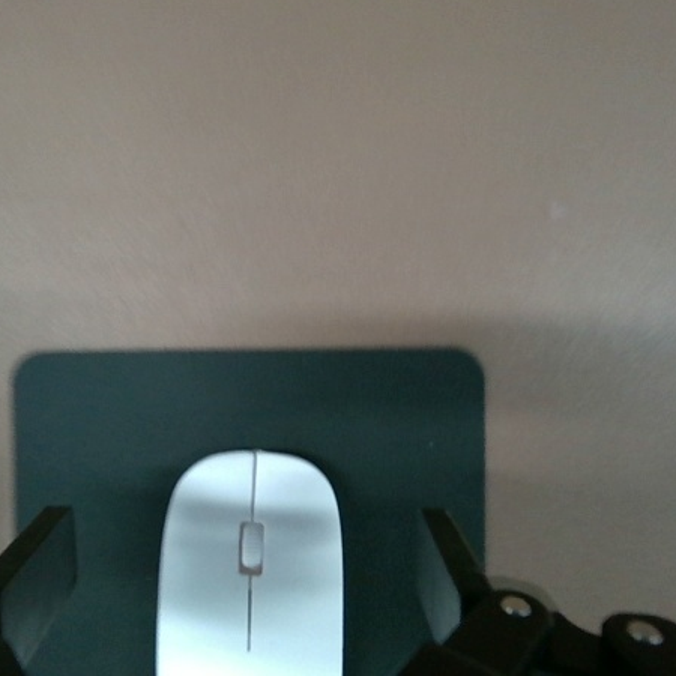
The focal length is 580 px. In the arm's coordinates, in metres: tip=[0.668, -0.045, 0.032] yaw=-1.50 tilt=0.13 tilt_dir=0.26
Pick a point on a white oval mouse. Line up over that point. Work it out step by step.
White oval mouse: pixel (253, 571)
Going straight down, the gripper lands at: (251, 520)
Offset right in the image ≈ 0.000 m
Offset up in the image ≈ -0.016 m
Image right, in the arm's axes = (cos(yaw), sin(yaw)) = (cos(-1.50), sin(-1.50)) = (0.071, -0.997)
Image up, in the arm's axes = (-sin(yaw), cos(yaw)) = (0.997, 0.071)
Move = offset right * image right + offset up * image up = 0.000 * (0.071, -0.997) + (-0.016) * (0.997, 0.071) = (-0.016, -0.001) m
Goal = tip + move = (0.668, -0.045) + (-0.016, -0.001) = (0.652, -0.046) m
Length of the move = sqrt((-0.016)^2 + (-0.001)^2) = 0.016 m
Lined up already (within 0.02 m)? 0.016 < 0.02, so yes
